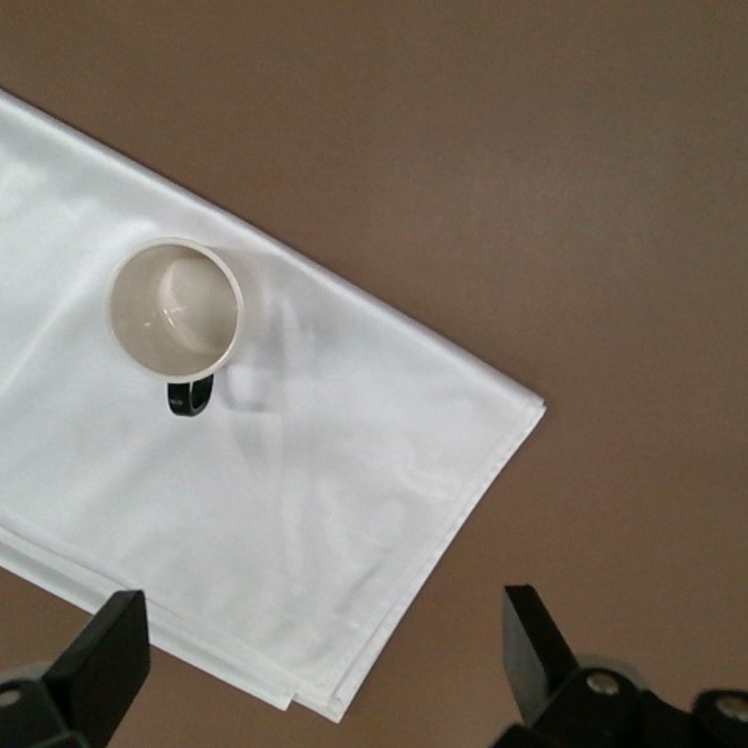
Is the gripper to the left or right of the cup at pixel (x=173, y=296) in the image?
right
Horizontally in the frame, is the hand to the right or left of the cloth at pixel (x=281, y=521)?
right
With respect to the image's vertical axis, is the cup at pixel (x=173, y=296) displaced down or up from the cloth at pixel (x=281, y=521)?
up
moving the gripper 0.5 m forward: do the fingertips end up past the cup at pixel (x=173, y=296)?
yes
